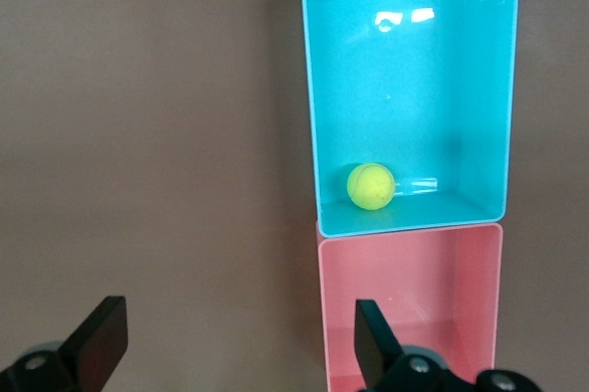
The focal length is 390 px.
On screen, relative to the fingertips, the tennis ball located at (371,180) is higher.
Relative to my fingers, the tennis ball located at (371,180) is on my right.
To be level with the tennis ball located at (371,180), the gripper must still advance 37.0 cm.
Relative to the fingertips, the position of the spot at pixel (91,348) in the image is lower.
